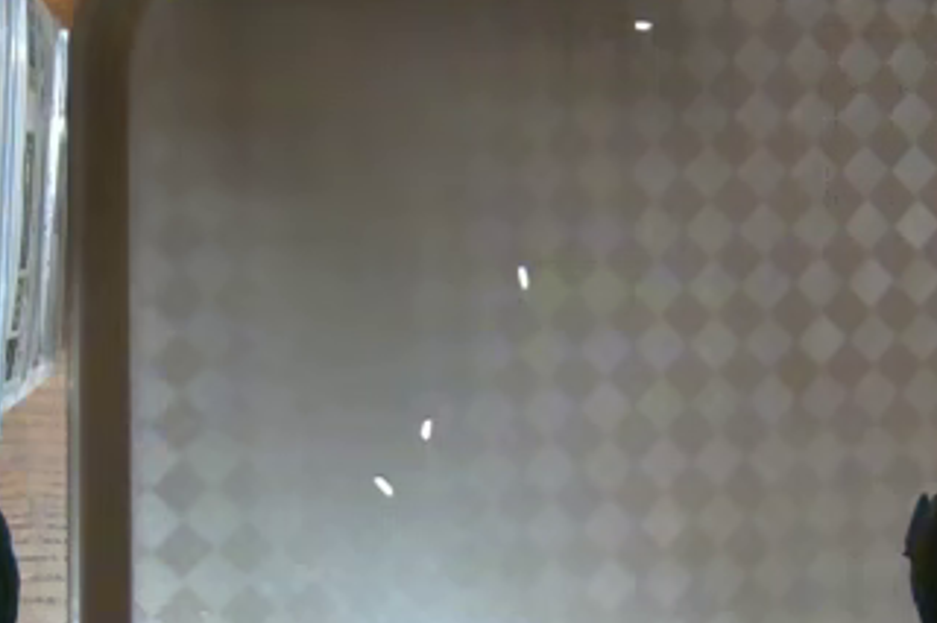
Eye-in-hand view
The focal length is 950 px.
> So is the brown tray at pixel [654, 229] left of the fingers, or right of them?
Right.
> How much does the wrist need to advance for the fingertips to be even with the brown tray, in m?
0.190 m.
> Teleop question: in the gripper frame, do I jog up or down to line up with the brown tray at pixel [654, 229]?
Down.
